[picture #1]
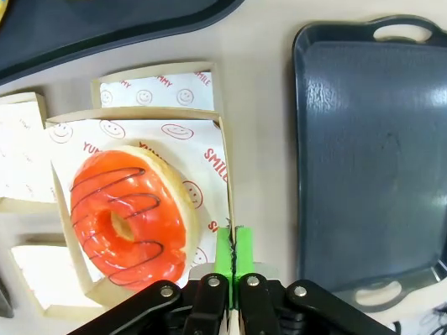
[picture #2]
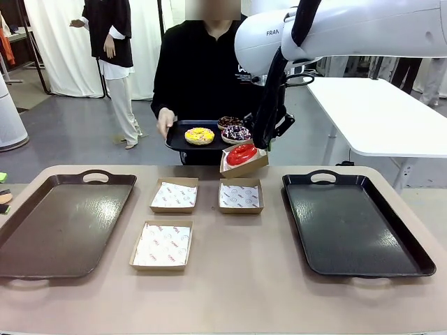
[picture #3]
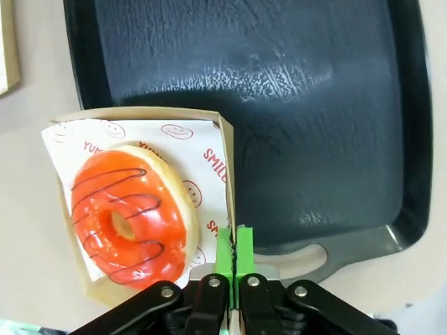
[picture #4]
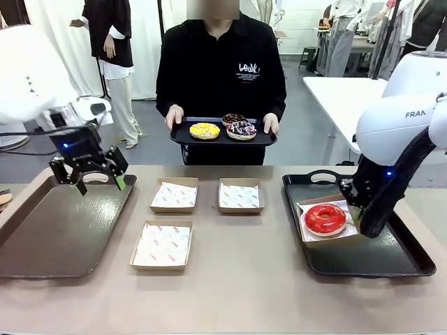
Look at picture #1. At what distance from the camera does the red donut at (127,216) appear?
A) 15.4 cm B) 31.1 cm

A

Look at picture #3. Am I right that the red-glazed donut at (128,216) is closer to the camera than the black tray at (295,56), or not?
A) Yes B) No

A

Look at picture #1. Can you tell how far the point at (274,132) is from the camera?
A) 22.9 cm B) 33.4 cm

B

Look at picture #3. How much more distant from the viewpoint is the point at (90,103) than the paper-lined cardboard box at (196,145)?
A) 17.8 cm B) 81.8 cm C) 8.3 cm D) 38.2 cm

C

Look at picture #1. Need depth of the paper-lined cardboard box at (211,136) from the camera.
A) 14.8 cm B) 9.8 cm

A

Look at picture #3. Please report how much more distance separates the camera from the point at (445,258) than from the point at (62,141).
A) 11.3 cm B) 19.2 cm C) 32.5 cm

A

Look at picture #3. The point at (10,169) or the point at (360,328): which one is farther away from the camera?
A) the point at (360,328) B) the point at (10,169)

B

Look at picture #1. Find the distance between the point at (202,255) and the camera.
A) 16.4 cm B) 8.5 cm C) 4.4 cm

A

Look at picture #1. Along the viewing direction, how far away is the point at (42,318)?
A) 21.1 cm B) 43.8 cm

B

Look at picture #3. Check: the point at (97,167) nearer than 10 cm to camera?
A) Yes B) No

B

